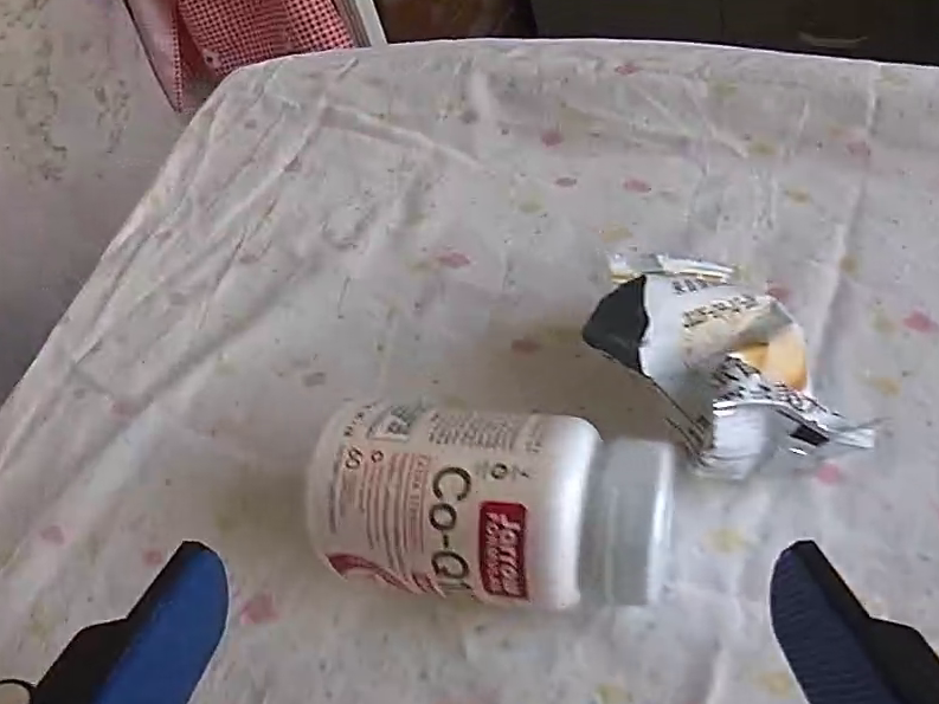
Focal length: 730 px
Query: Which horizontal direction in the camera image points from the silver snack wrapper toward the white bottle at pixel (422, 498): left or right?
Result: Left.
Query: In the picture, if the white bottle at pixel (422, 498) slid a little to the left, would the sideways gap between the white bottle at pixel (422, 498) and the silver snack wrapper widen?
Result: Yes.
